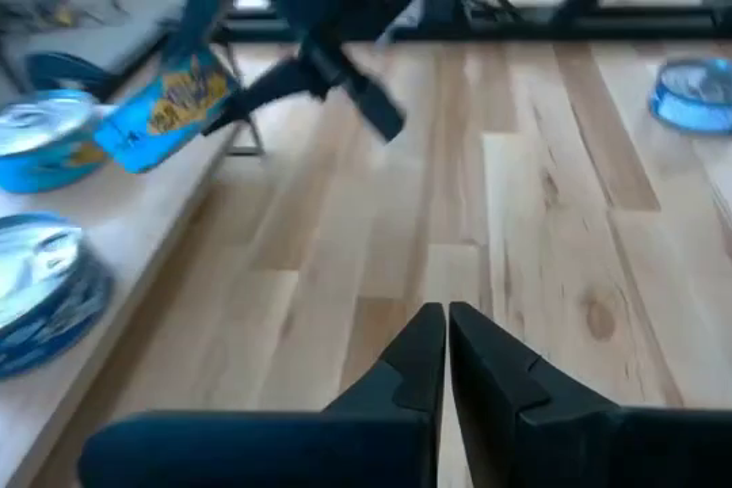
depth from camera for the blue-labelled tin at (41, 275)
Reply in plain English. Relative to the camera, the blue-labelled tin at (41, 275) sits at a depth of 211 mm.
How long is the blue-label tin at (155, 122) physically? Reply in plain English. Along its longest axis, the blue-label tin at (155, 122) measures 79 mm.
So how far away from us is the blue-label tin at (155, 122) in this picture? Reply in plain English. The distance from the camera to the blue-label tin at (155, 122) is 236 mm.
